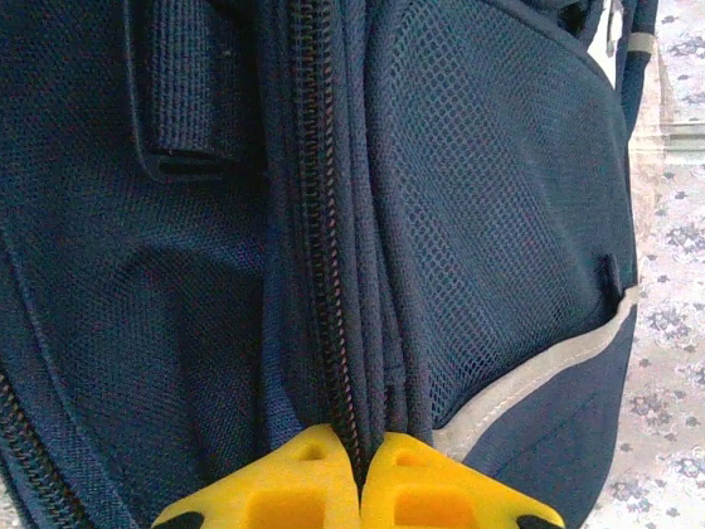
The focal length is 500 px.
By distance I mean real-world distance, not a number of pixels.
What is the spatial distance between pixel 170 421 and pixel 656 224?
75.8 cm

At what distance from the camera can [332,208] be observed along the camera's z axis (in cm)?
8.3

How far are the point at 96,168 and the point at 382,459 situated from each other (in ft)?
0.25

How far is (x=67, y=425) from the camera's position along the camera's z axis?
91mm

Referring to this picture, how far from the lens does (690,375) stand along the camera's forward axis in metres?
0.64

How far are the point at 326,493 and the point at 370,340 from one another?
28 millimetres

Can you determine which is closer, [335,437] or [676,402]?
[335,437]

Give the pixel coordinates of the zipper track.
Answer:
[317,202]

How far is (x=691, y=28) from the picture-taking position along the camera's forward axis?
0.48m

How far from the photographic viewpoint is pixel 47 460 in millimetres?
88

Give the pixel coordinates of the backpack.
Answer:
(485, 202)

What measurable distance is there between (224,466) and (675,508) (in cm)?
71.0

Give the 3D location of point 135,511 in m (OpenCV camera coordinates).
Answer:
(-0.046, 0.052, 0.101)

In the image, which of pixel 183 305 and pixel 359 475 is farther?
pixel 183 305

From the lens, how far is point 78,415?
0.307ft

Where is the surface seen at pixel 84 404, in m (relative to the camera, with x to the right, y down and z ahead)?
(-0.053, 0.028, 0.095)

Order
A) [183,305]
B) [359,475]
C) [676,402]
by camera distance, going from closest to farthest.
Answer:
[359,475] → [183,305] → [676,402]

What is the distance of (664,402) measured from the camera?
644mm

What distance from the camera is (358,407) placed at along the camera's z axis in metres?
0.09
